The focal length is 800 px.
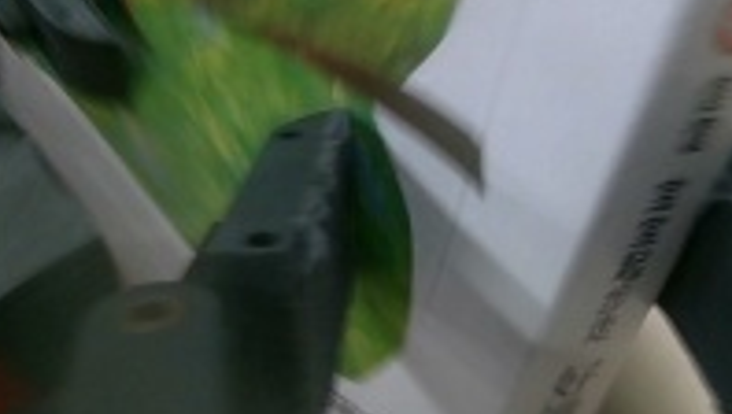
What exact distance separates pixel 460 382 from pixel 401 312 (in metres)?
0.012

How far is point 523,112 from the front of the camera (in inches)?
2.94

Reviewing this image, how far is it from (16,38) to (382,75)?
0.090 meters

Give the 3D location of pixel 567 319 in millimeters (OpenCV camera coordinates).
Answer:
(21, 12, 85)

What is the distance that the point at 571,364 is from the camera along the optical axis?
0.090 metres

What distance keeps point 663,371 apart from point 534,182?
0.094 meters

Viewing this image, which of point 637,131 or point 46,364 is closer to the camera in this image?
point 637,131

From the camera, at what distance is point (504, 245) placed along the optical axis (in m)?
0.084

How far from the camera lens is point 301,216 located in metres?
0.075

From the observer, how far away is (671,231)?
0.080 meters

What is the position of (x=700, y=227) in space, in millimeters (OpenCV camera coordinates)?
(35, 2, 81)

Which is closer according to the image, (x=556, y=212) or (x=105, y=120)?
(x=556, y=212)

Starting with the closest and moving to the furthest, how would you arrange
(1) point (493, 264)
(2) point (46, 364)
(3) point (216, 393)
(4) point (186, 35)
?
1. (3) point (216, 393)
2. (1) point (493, 264)
3. (4) point (186, 35)
4. (2) point (46, 364)

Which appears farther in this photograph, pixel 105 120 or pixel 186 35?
pixel 105 120

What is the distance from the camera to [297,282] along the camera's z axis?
7.1 centimetres

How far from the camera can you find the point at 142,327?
0.211 feet

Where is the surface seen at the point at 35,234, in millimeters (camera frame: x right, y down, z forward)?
(-621, 48, 1581)

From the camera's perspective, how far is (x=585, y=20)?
6.6 centimetres

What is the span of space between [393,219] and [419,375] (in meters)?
0.028

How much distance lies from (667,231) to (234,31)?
0.248 feet

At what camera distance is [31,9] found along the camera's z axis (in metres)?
0.144

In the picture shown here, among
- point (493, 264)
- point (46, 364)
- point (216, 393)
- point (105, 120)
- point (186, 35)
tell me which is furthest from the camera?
point (46, 364)
